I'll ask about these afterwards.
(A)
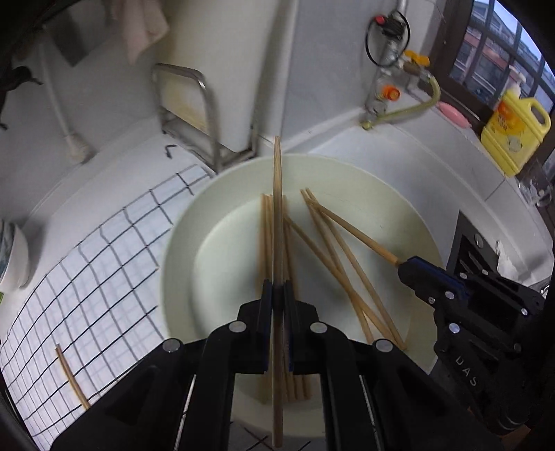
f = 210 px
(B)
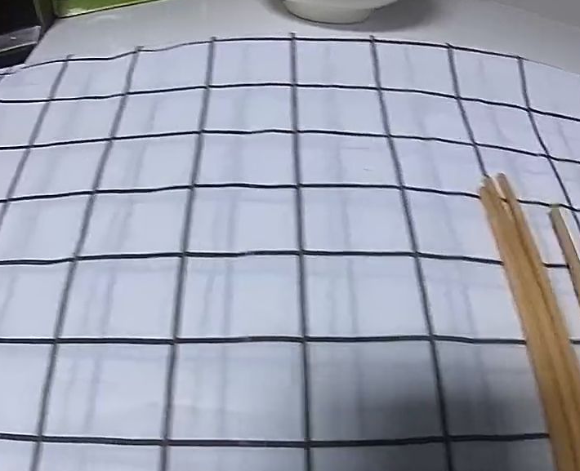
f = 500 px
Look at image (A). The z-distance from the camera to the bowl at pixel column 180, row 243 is 18.8 cm.
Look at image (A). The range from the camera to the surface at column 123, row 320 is 19.5 cm.
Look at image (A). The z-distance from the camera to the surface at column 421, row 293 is 11.8 cm.
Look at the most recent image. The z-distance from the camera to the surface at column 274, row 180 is 23.1 cm.
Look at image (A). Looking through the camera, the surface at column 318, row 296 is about 21.7 cm away.
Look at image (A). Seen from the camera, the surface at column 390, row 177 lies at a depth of 36.8 cm.
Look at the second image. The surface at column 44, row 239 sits 20.8 cm from the camera.
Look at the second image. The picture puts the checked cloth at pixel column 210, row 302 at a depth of 18.8 cm.
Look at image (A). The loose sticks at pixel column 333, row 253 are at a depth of 24.2 cm.
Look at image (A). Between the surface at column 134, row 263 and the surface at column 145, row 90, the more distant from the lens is the surface at column 145, row 90.
